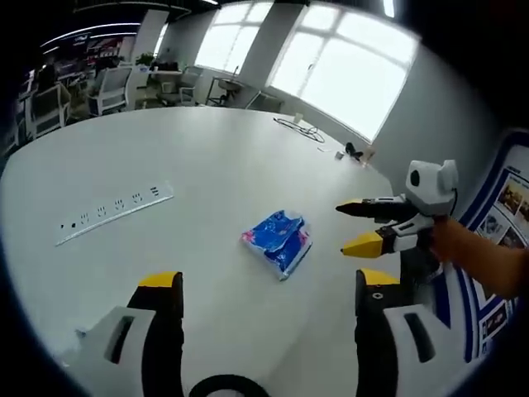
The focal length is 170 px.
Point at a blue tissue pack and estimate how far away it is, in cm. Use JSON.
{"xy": [282, 240], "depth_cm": 30.9}
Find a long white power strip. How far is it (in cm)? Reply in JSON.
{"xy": [151, 194], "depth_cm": 29.2}
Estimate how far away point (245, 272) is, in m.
0.261
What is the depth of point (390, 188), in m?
1.179
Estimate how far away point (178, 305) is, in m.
0.074
